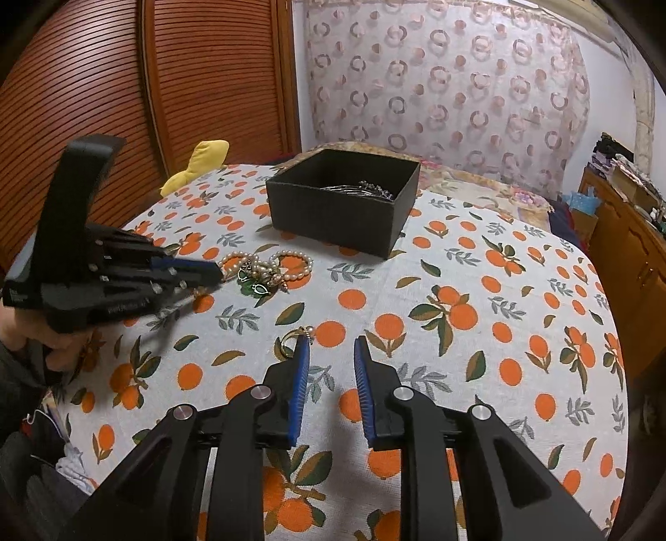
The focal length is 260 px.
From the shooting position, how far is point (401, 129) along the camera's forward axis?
1.751 meters

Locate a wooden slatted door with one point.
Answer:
[167, 83]

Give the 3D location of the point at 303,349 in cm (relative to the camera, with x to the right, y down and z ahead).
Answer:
(-1.2, 3.0, 10.9)

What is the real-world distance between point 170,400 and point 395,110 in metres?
2.181

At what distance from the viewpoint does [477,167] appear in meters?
1.652

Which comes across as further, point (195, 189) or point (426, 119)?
point (426, 119)

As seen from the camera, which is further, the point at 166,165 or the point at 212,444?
the point at 166,165

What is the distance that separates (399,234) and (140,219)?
1.303ft

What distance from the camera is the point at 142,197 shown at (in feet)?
2.273

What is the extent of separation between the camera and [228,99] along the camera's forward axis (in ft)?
2.686

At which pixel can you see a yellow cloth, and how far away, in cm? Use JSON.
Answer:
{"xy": [200, 162], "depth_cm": 55.4}

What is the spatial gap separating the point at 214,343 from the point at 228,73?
3.716ft

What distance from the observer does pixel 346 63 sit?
152.1cm

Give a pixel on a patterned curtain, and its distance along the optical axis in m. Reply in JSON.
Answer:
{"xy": [450, 83], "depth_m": 1.317}

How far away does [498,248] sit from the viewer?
0.239m

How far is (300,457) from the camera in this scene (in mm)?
115

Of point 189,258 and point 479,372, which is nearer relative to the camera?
point 479,372

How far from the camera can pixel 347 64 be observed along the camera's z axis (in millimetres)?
1523

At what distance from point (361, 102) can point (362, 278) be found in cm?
211.6

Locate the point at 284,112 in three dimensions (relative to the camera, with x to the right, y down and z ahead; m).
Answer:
(-0.251, -0.898, 1.141)
